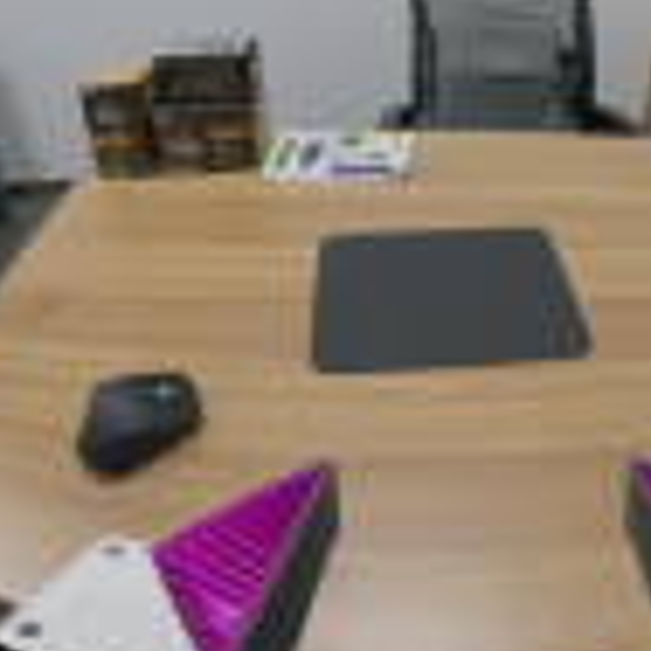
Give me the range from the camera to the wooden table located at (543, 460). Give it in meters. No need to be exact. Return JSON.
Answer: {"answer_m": 0.44}
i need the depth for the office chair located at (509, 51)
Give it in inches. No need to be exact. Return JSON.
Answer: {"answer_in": 44}
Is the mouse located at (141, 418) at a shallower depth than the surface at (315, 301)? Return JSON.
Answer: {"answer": true}
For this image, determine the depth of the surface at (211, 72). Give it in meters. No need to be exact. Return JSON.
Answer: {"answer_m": 0.73}
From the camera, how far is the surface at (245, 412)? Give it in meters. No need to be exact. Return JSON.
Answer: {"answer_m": 0.51}
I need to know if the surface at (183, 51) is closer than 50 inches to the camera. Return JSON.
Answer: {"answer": true}
